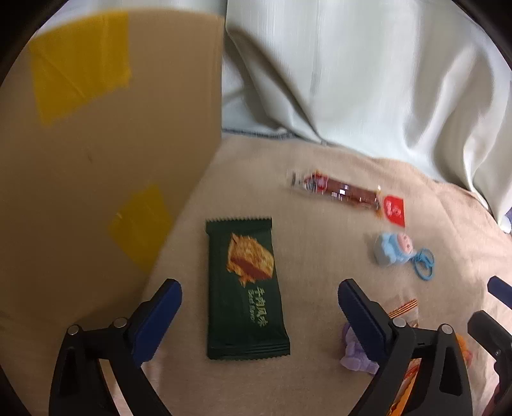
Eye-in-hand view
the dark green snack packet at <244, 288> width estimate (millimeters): 44
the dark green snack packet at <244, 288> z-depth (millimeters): 115
